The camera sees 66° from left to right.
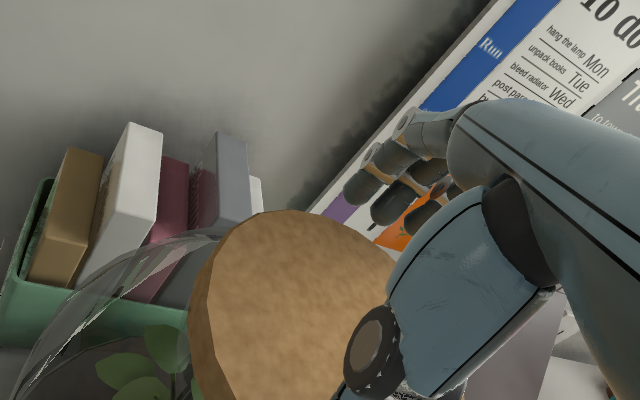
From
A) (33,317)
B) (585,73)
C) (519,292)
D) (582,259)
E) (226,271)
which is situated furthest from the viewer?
(585,73)

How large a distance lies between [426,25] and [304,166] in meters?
0.16

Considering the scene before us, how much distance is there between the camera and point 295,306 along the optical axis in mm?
193

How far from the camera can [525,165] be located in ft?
0.33

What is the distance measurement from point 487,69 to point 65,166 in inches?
12.34

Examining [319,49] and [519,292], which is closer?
[519,292]

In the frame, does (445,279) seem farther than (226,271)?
No

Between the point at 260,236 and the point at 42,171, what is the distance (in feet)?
0.96

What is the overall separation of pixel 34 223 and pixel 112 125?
113mm

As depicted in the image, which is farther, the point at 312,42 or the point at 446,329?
the point at 312,42

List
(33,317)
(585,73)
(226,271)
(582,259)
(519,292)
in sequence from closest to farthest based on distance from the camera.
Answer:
1. (582,259)
2. (519,292)
3. (226,271)
4. (33,317)
5. (585,73)

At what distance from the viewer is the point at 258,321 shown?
0.583 ft

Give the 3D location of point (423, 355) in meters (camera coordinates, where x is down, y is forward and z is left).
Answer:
(0.035, 0.110, -0.023)

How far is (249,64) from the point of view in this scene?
1.214 ft

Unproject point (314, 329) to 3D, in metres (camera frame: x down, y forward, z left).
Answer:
(0.050, 0.191, 0.002)

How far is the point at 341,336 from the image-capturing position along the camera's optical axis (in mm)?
197

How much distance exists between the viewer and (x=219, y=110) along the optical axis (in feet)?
1.30

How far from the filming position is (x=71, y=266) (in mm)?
327

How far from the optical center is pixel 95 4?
321 mm

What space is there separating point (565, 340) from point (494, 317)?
2.859 feet

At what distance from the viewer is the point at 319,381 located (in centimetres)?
17.6

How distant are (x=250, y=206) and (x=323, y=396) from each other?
18.2 cm

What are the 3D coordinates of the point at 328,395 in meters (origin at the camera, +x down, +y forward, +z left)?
(0.069, 0.174, -0.003)
